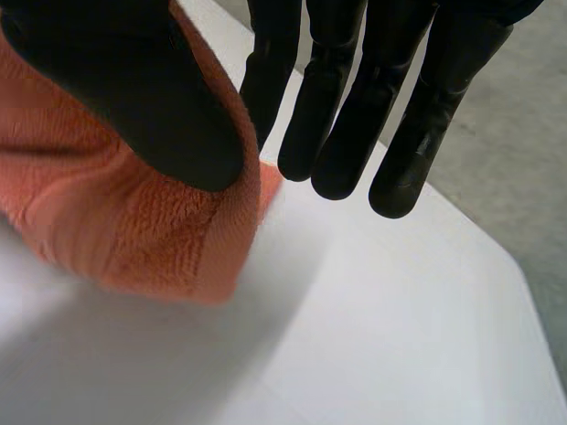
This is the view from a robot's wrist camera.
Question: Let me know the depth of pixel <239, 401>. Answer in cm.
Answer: about 17.6 centimetres

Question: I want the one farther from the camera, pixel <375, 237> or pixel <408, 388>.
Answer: pixel <375, 237>

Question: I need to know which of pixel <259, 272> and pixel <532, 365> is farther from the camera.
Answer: pixel <532, 365>

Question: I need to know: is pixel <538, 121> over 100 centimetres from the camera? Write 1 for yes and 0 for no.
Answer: 0

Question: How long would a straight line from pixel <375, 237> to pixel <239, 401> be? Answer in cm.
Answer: about 22.9 centimetres

